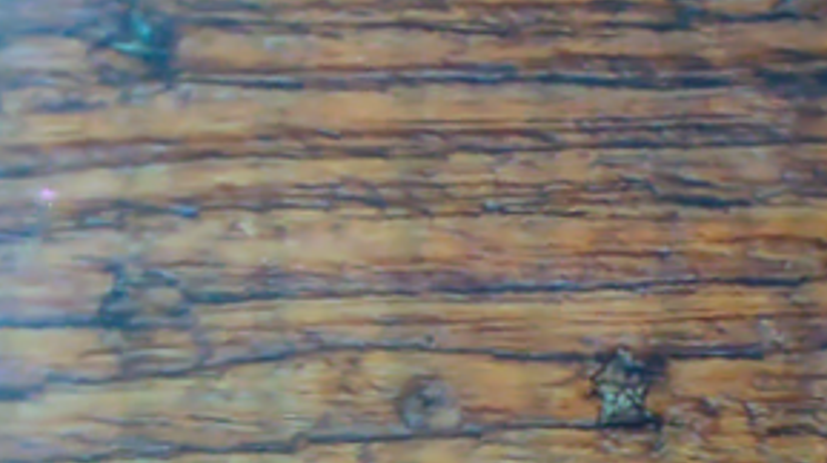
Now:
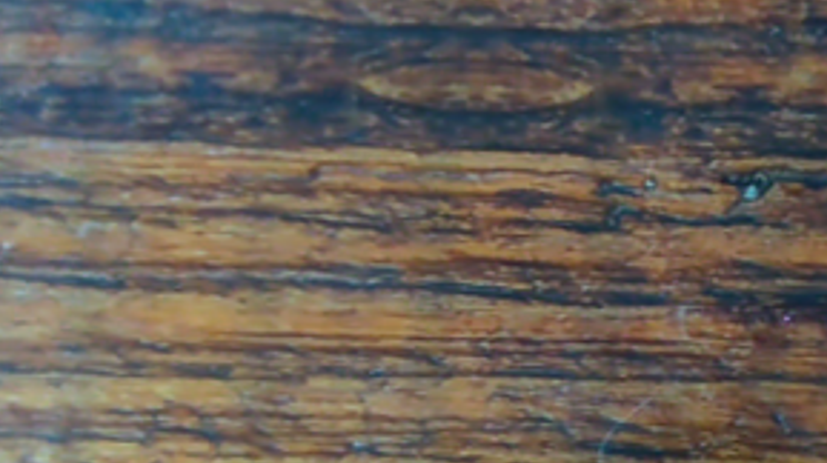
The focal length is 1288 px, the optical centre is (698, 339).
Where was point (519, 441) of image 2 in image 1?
[616, 198]
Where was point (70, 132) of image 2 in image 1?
out of view
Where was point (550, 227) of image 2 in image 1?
[633, 27]
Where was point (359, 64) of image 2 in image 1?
out of view
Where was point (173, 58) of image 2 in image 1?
out of view
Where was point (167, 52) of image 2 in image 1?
out of view
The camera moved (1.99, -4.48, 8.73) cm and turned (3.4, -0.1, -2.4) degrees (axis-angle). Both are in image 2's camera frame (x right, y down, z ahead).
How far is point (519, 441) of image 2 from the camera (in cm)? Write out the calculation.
Same point in image 1: (616, 198)
Lens distortion: small
Corrected for the turn = (616, 198) rotated by (-3.4, 0.1, 2.4) degrees = (623, 272)
Parallax in y = 272 - 441 = -169 px
Pixels from centre = 272 - 339 = -67 px
Depth = (focal length · move down - pixels from centre · move ahead) / parallax = (1288 · (-4.48) - (-67) · 8.73) / (-169) = (-5770.24 - (-584.91)) / (-169) = -5185.33 / (-169) = 30.7 cm
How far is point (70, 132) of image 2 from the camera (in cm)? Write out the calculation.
Same point in image 1: out of view, so can't triangulate
Depth ≈ 30.3 cm
